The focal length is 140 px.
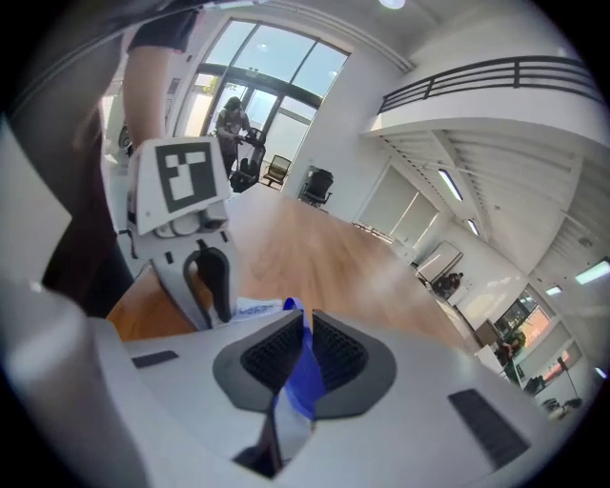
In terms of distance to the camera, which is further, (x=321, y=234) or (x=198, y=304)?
(x=321, y=234)

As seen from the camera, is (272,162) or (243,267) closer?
(243,267)

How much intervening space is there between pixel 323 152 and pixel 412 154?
235.9 cm

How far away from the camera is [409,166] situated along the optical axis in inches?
140.11

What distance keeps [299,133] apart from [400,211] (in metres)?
4.069

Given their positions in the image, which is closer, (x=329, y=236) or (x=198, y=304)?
(x=198, y=304)

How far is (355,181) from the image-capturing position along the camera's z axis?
379.2 centimetres

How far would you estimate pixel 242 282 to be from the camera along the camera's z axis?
0.227m

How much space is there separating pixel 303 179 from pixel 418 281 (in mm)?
3610

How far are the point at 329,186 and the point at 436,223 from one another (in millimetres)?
4815

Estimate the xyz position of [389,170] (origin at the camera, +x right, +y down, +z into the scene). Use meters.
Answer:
(2.501, -2.095, 3.727)

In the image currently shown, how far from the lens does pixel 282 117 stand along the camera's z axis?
10.298ft

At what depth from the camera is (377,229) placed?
15.599 feet

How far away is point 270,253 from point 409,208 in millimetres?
5599

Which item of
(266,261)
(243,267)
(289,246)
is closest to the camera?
(243,267)

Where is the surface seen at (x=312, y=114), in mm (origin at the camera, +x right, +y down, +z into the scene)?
(162, -3319, 3110)

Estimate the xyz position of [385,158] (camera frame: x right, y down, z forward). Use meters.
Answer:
(2.256, -2.306, 3.468)

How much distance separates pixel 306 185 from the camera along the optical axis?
3368mm

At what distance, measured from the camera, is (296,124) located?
324.6 centimetres

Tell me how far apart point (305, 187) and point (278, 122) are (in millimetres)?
2019

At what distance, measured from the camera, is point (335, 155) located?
11.218 feet

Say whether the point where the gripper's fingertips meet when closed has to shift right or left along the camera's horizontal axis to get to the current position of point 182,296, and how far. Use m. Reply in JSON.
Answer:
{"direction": "left", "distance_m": 0.113}

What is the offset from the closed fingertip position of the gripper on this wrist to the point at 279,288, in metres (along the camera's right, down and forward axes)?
(-0.041, 0.036, 0.148)

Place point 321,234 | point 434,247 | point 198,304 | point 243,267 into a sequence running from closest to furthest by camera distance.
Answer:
point 198,304, point 243,267, point 321,234, point 434,247

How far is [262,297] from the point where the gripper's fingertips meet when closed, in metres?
0.138

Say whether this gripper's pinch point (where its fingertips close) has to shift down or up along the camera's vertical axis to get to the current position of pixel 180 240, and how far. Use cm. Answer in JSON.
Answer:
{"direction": "up", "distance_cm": 5.2}

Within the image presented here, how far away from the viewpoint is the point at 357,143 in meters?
3.257
